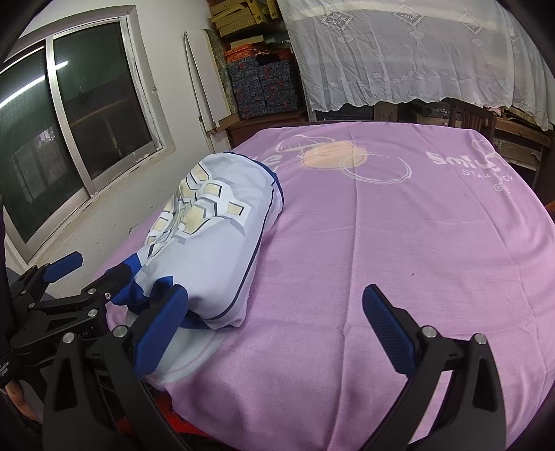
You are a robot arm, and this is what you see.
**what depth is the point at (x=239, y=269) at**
Approx. 6.8 inches

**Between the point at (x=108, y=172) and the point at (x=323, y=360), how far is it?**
Approx. 50.3 inches

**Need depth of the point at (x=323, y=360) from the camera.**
Approx. 5.7 inches

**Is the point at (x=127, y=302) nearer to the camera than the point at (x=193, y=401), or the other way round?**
The point at (x=193, y=401)

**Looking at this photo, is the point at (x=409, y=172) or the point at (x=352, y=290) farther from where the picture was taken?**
The point at (x=409, y=172)

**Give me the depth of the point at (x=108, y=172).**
Approx. 34.9 inches

